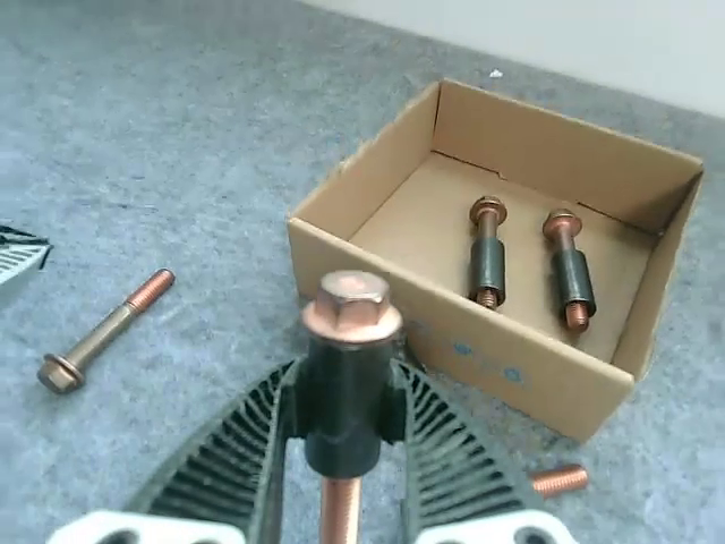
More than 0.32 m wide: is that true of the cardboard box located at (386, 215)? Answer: No
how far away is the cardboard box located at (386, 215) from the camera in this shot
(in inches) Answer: About 12.1 in
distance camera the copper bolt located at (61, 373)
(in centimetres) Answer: About 22.1 cm
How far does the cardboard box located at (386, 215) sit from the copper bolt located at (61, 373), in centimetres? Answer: About 18.3 cm
